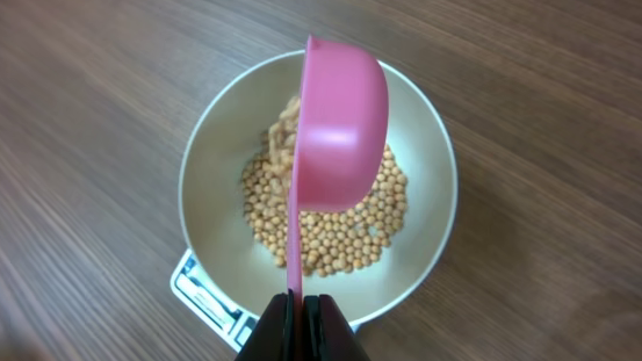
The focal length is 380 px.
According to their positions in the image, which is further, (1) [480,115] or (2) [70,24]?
(2) [70,24]

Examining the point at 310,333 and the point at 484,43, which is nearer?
the point at 310,333

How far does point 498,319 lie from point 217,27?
36.1 cm

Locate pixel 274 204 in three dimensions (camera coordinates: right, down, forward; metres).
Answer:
(-0.034, 0.018, 0.272)

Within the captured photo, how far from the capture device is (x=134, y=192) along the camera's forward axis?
0.365 metres

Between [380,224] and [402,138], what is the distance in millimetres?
59

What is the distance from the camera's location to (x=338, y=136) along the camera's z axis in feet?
0.402

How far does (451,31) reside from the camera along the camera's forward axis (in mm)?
322

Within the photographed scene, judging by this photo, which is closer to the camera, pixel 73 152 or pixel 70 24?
pixel 73 152

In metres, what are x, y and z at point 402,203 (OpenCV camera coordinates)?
(0.054, 0.015, 0.253)

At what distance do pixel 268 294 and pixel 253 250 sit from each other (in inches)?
1.59

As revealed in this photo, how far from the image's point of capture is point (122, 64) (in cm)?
39.7

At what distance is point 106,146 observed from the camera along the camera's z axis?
15.06 inches

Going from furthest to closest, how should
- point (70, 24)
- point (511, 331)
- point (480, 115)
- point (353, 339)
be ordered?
1. point (70, 24)
2. point (480, 115)
3. point (511, 331)
4. point (353, 339)

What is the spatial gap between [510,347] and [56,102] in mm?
501

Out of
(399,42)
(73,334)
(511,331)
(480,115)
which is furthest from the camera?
(73,334)

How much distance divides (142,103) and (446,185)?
1.045 feet

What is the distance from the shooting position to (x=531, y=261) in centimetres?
27.8

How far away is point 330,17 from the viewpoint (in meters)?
0.350

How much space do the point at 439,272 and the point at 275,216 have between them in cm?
13.2

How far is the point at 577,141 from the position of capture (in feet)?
0.937

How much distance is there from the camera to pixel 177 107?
1.217ft

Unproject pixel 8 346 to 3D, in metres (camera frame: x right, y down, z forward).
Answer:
(-0.318, 0.169, 0.368)
